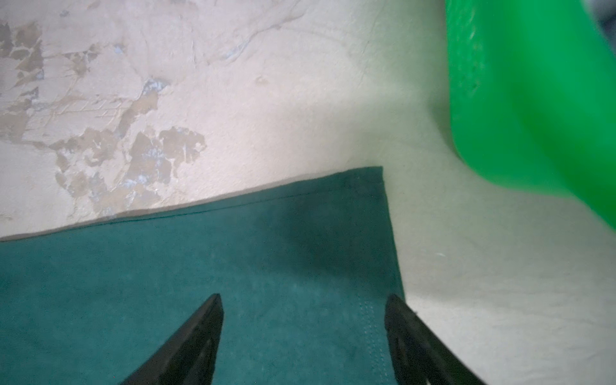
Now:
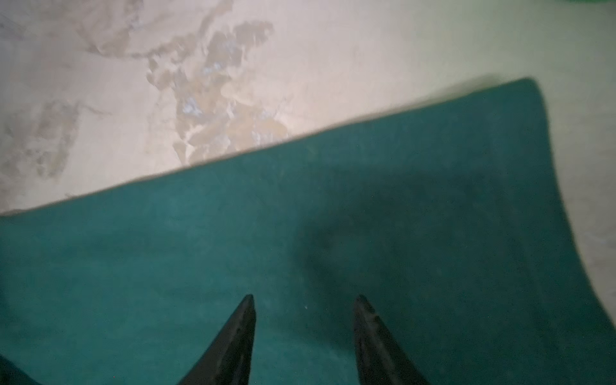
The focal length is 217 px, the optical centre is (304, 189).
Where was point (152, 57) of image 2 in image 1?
[61, 151]
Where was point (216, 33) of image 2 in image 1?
[139, 135]
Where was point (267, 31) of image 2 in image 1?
[198, 145]
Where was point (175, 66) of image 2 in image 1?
[91, 169]
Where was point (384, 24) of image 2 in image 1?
[320, 162]
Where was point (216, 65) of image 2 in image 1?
[141, 177]
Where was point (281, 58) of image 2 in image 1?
[214, 183]
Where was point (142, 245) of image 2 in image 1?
out of view
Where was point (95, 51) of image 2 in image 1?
out of view
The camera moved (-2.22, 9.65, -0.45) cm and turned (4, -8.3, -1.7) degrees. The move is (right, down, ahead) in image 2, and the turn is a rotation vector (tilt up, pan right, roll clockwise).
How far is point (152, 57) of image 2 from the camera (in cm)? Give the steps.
In image 1: (61, 151)
Lens distortion: small, but non-square pixels can throw off triangulation
Depth by eye ≈ 20.4 cm
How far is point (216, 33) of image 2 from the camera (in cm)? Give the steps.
In image 1: (139, 135)
Lens distortion: small, but non-square pixels can throw off triangulation
Depth by eye ≈ 18.6 cm
